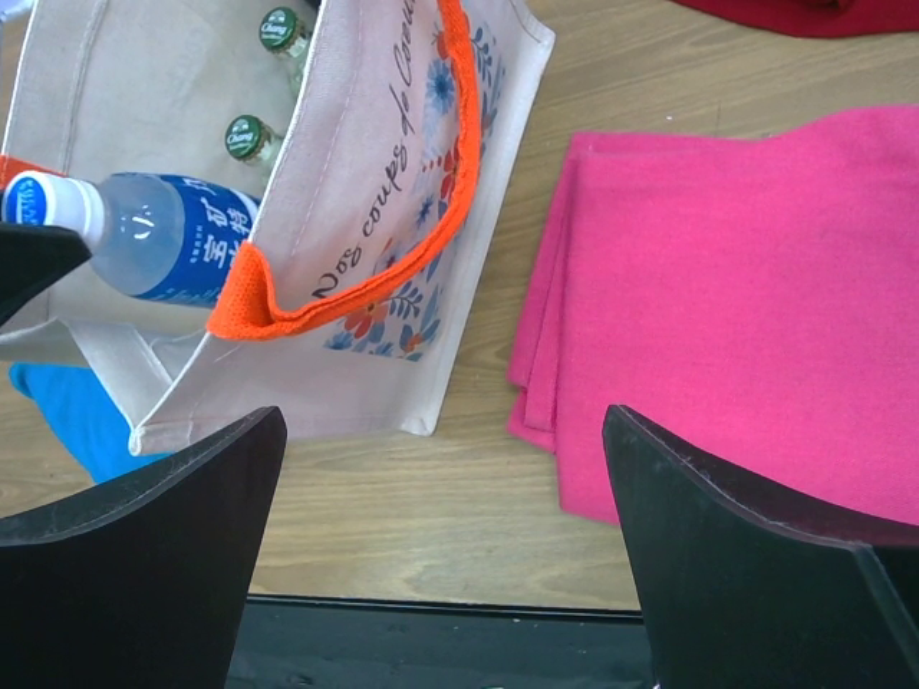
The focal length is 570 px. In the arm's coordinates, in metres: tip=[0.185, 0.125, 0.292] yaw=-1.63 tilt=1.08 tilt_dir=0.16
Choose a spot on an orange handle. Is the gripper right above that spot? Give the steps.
Orange handle: pixel (247, 315)
Where the gripper would land: (594, 431)
Offset right in the image ~ -0.096 m
Offset up in the image ~ 0.043 m
Image right, in the arm's axes = (cos(yaw), sin(yaw)) = (cos(-1.63), sin(-1.63)) = (-0.059, -0.998)
Image up, in the arm's axes = (-sin(yaw), cos(yaw)) = (0.998, -0.059)
Move = offset right * image right + offset up * image up = -0.096 * (-0.059, -0.998) + 0.043 * (0.998, -0.059) = (0.049, 0.093) m
Target = tip + move = (0.185, 0.125) + (0.049, 0.093) = (0.234, 0.218) m
Length of the move = sqrt(0.049**2 + 0.093**2) = 0.105 m
Lined up (within 0.02 m)? 0.105 >= 0.02, so no
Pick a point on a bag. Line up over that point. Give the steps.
Bag: pixel (409, 111)
Where the gripper would land: (594, 431)
Offset right in the image ~ -0.061 m
Offset up in the image ~ 0.160 m
Image right, in the arm's axes = (cos(yaw), sin(yaw)) = (cos(-1.63), sin(-1.63)) = (-0.059, -0.998)
Image up, in the arm's axes = (-sin(yaw), cos(yaw)) = (0.998, -0.059)
Move = offset right * image right + offset up * image up = -0.061 * (-0.059, -0.998) + 0.160 * (0.998, -0.059) = (0.163, 0.051) m
Target = tip + move = (0.185, 0.125) + (0.163, 0.051) = (0.348, 0.176) m
Length of the move = sqrt(0.163**2 + 0.051**2) = 0.171 m
Lined up to begin with (within 0.02 m)? 0.171 >= 0.02, so no
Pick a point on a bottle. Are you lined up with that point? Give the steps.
Bottle: pixel (164, 236)
Where the gripper would land: (594, 431)
Offset right in the image ~ -0.145 m
Offset up in the image ~ 0.083 m
Image right, in the arm's axes = (cos(yaw), sin(yaw)) = (cos(-1.63), sin(-1.63)) = (-0.059, -0.998)
Image up, in the arm's axes = (-sin(yaw), cos(yaw)) = (0.998, -0.059)
Move = offset right * image right + offset up * image up = -0.145 * (-0.059, -0.998) + 0.083 * (0.998, -0.059) = (0.091, 0.140) m
Target = tip + move = (0.185, 0.125) + (0.091, 0.140) = (0.276, 0.265) m
Length of the move = sqrt(0.091**2 + 0.140**2) = 0.167 m
Lined up (within 0.02 m)? 0.167 >= 0.02, so no
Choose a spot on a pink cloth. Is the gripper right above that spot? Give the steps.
Pink cloth: pixel (725, 286)
Where the gripper would land: (594, 431)
Offset right in the image ~ 0.087 m
Offset up in the image ~ 0.090 m
Image right, in the arm's axes = (cos(yaw), sin(yaw)) = (cos(-1.63), sin(-1.63)) = (-0.059, -0.998)
Image up, in the arm's axes = (-sin(yaw), cos(yaw)) = (0.998, -0.059)
Move = offset right * image right + offset up * image up = 0.087 * (-0.059, -0.998) + 0.090 * (0.998, -0.059) = (0.085, -0.092) m
Target = tip + move = (0.185, 0.125) + (0.085, -0.092) = (0.270, 0.033) m
Length of the move = sqrt(0.085**2 + (-0.092)**2) = 0.125 m
Lined up (within 0.02 m)? 0.125 >= 0.02, so no
